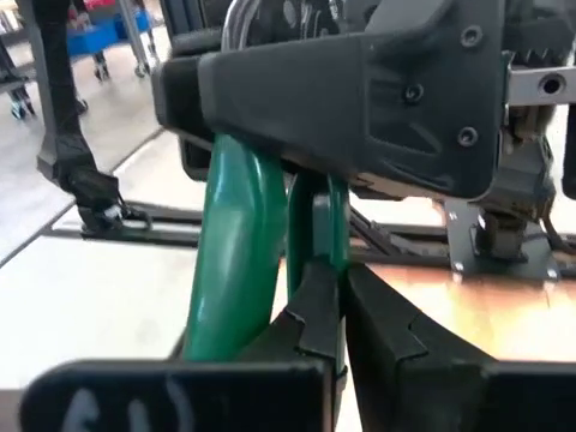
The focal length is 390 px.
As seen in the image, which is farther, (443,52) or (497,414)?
(443,52)

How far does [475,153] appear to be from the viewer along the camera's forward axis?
91 millimetres

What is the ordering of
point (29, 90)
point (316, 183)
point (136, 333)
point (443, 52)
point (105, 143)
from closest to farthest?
1. point (443, 52)
2. point (316, 183)
3. point (136, 333)
4. point (105, 143)
5. point (29, 90)

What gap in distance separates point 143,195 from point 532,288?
2.33m

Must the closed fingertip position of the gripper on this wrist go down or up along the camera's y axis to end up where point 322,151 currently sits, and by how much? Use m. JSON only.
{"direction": "up", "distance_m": 0.033}

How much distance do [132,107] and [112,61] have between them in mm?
1826

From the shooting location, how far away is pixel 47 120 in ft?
1.88

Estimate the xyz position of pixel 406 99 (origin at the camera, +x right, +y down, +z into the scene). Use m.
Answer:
(0.028, -0.028, 0.091)

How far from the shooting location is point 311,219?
0.11 m

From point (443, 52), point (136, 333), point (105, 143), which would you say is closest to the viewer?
point (443, 52)

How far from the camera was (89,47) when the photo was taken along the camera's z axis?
13.923ft

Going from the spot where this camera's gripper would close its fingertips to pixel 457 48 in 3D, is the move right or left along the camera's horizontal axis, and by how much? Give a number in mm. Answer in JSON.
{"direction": "right", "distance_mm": 22}

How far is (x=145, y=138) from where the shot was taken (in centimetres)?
315.7

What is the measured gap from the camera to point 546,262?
1.537 ft

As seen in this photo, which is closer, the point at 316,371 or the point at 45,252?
the point at 316,371

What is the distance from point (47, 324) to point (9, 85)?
9.006ft

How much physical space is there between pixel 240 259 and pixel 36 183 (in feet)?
10.62

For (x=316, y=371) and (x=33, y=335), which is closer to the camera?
(x=316, y=371)

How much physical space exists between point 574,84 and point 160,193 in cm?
250.1

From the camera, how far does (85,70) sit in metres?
5.13

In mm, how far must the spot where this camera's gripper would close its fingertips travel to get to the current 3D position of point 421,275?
433

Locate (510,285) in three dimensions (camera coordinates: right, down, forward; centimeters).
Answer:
(27.8, 8.6, 47.3)

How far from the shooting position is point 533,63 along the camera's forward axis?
100 mm

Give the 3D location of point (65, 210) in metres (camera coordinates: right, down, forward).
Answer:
(-1.361, -0.033, 2.439)

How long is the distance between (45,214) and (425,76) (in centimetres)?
278.8

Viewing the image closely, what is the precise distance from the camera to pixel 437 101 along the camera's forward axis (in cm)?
8.9

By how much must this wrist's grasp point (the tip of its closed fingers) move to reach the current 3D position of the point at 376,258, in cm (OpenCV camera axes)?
(10.5, 4.0, 41.8)
